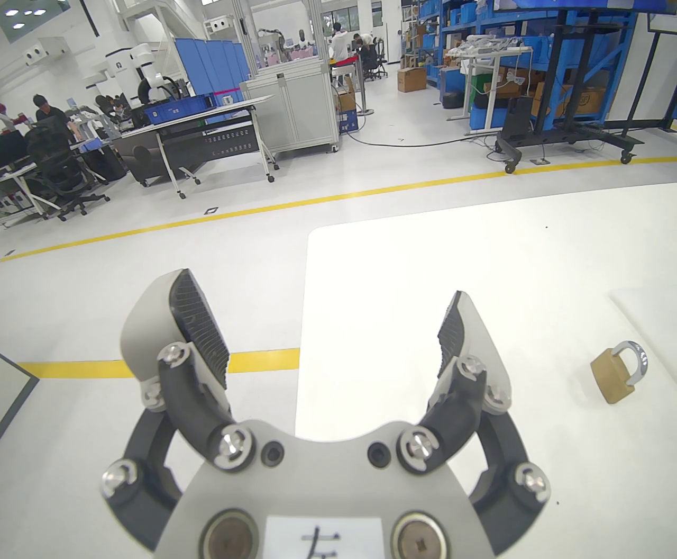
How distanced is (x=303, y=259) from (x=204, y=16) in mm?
4285

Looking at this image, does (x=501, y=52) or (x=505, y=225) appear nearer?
(x=505, y=225)

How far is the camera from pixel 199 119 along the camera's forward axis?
8.107ft

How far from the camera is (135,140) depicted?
283.0cm

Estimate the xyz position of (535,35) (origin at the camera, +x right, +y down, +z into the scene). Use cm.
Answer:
(211.7, -249.8, 226.9)

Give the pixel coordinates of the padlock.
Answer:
(616, 372)

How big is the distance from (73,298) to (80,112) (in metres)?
3.081

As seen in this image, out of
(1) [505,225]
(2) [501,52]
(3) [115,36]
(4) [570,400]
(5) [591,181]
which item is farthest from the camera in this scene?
(3) [115,36]

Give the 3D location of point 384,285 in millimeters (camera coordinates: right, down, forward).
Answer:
(86, 8, 388)

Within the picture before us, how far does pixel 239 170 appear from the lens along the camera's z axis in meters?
3.083

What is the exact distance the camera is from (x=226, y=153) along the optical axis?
267.7 cm

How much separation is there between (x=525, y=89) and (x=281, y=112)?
2525 mm

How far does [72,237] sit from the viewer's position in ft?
8.784

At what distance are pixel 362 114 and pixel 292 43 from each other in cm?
157.8

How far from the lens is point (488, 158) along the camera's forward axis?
7.214ft

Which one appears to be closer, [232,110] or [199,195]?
[232,110]

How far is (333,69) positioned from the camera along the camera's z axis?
3205 millimetres

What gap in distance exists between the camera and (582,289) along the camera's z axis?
31.8cm
